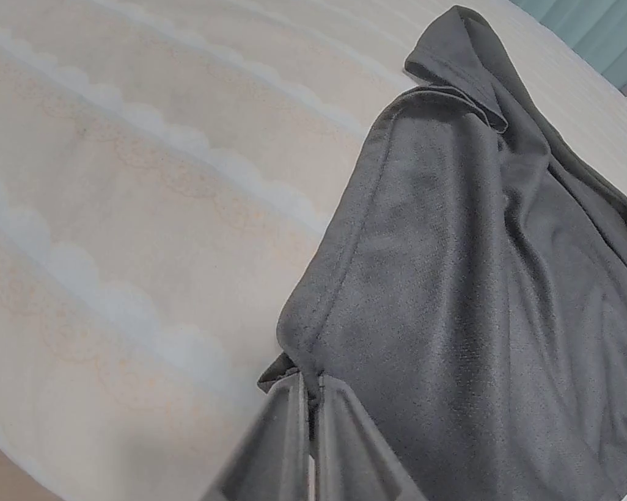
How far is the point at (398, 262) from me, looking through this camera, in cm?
14.5
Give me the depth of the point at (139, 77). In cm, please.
14.7
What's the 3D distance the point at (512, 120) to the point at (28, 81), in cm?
33.3
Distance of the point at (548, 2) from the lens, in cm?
94.0
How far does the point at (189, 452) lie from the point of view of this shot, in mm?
91
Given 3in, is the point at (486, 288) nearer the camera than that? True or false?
False.
